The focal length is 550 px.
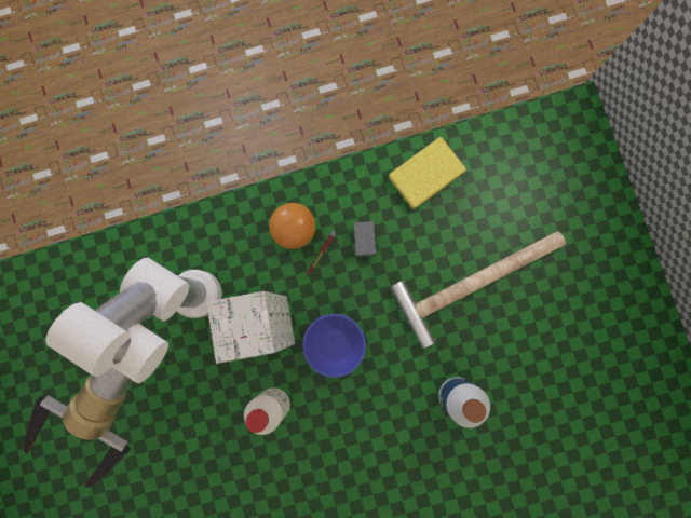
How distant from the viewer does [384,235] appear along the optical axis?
0.908m

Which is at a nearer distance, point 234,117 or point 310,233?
point 310,233

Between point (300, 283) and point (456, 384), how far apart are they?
0.294m

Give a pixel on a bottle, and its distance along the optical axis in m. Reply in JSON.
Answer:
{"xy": [464, 401], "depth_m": 0.757}

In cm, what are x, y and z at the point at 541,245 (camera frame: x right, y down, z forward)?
(31.2, -2.2, 87.3)

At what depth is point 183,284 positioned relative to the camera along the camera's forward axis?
2.308 ft

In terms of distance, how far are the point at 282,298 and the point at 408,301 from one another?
7.85 inches

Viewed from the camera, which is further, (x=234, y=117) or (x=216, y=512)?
(x=234, y=117)

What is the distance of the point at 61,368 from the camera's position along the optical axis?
0.905 m

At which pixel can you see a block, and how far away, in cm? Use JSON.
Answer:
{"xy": [364, 239], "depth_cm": 87.8}

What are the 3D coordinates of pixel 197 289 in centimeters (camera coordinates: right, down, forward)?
(-22.3, 4.6, 82.3)

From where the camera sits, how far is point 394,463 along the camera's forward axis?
872 mm

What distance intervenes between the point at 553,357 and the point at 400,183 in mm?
372

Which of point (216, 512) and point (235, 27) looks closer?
point (216, 512)

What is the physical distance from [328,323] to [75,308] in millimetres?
392

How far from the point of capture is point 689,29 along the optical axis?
2.220 ft

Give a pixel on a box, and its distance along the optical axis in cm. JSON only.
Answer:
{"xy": [249, 326], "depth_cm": 69.3}

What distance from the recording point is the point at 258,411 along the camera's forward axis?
29.49 inches

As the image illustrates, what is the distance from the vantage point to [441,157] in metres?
0.890

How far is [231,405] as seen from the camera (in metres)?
0.890
